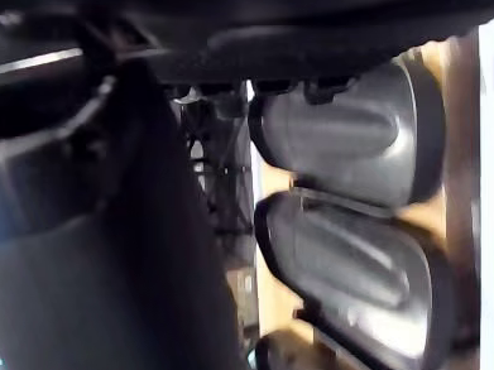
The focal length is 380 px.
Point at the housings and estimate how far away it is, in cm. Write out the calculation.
Location: (346, 268)
Edge pixels: (266, 198), (451, 342)
Size in pixels = sqrt((451 - 266)**2 + (342 - 198)**2) = 234 px
Physical size ~ 23.8 cm
Distance = focal length * physical size / size in pixels = 380 * 23.8 / 234 = 38.6 cm
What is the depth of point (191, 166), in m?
0.079
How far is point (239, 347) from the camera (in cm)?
8.7
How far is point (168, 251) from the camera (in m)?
0.064
